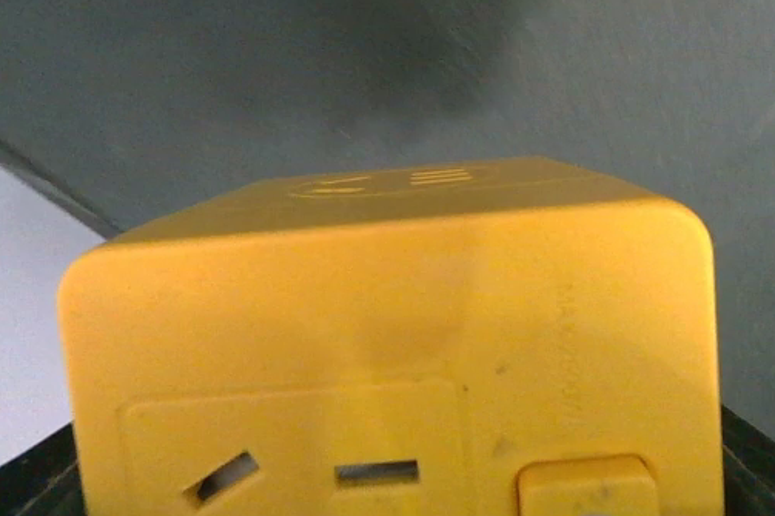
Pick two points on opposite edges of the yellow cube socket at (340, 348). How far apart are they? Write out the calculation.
Actual size ≈ 6.0 cm
Edges: (65, 348), (715, 348)
Size in pixels = 715 - 65 = 650 px
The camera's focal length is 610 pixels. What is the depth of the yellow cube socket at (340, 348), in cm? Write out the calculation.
Depth = focal length × actual size / size in pixels = 610 × 6.0 / 650 = 5.6 cm
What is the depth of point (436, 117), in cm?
14.3
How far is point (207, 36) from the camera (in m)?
0.129
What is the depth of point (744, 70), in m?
0.130
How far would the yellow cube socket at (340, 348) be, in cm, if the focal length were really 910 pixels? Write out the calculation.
Depth = focal length × actual size / size in pixels = 910 × 6.0 / 650 = 8.4 cm
